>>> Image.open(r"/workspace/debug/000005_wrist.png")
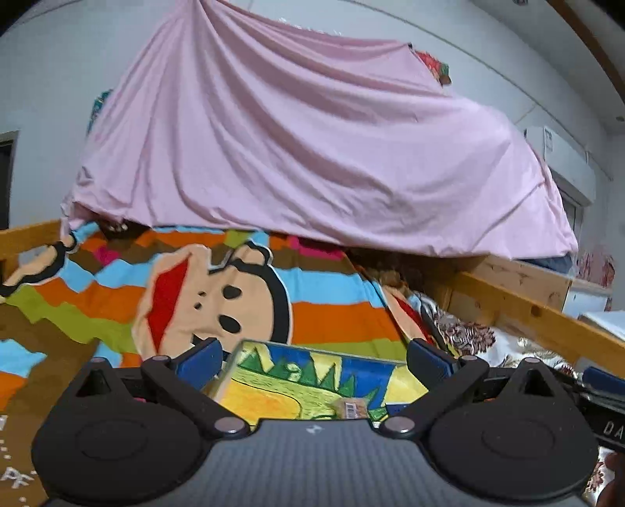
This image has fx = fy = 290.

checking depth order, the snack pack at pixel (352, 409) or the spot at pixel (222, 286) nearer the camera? snack pack at pixel (352, 409)
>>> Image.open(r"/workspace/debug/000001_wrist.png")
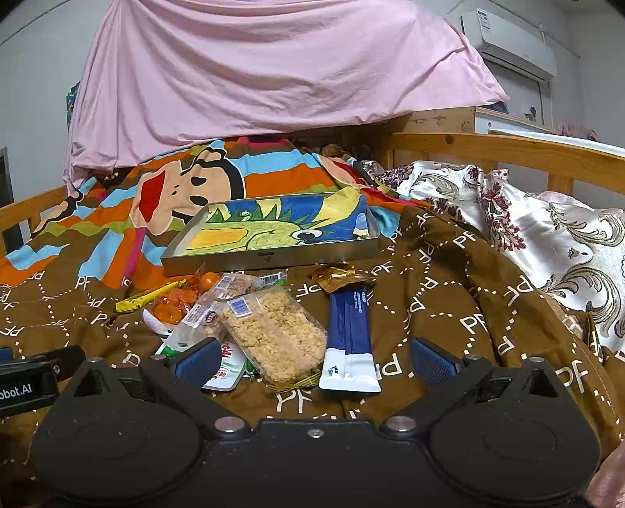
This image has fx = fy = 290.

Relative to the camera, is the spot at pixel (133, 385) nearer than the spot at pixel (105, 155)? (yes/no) Yes.
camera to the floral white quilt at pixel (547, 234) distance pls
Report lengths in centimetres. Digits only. 27.1
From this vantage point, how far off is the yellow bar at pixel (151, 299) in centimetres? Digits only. 32.7
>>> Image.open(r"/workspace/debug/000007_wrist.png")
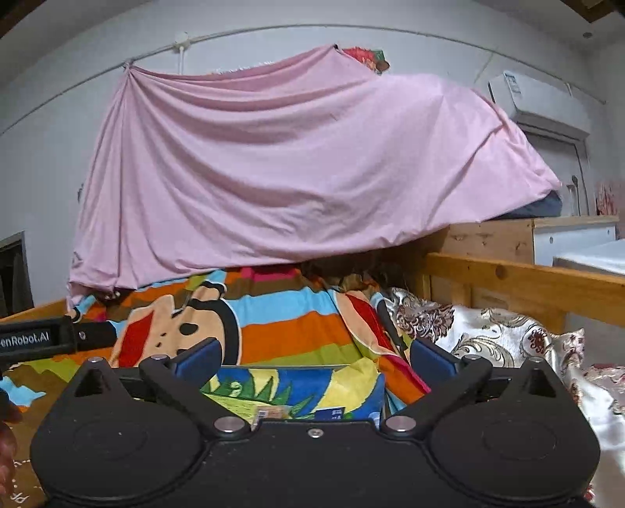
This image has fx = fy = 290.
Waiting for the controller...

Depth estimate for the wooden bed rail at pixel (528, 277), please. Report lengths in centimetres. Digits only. 36.0
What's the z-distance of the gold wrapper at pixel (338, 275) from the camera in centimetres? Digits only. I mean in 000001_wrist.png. 34.8
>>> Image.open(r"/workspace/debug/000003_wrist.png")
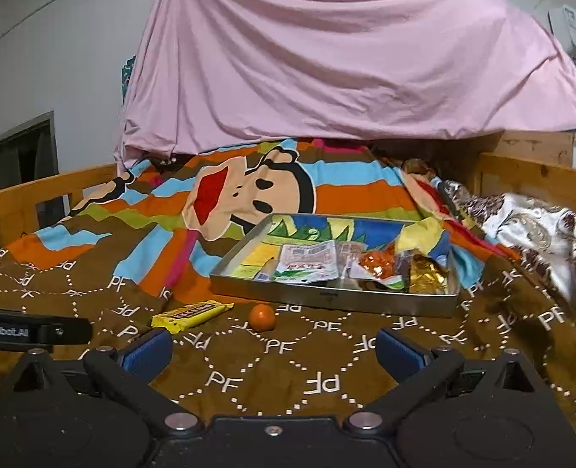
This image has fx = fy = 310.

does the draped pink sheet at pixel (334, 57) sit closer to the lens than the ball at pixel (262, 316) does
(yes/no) No.
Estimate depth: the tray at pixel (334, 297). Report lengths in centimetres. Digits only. 39.3
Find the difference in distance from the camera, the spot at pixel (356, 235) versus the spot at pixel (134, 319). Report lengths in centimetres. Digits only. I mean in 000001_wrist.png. 22.1
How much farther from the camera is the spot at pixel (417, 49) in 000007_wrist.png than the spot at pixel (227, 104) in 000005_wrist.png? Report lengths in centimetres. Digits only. 35.1
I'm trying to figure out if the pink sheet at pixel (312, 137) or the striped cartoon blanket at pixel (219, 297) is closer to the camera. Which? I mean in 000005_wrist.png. striped cartoon blanket
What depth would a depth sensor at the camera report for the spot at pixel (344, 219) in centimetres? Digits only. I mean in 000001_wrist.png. 57.2
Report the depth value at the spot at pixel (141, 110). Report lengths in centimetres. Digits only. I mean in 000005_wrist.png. 66.7
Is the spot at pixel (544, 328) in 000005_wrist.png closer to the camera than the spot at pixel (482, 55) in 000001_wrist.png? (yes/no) Yes.
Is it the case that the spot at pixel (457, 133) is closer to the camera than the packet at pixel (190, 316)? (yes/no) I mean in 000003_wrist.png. No.
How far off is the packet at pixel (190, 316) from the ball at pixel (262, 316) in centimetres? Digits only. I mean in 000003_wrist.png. 8.7
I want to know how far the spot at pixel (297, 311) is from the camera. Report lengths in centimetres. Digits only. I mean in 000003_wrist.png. 40.8
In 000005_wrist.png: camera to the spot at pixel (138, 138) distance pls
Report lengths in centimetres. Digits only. 67.0
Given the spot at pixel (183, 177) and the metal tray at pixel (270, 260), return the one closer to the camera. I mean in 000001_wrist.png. metal tray at pixel (270, 260)
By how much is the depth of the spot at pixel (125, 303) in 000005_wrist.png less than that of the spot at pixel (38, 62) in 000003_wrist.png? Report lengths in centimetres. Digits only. 69.0
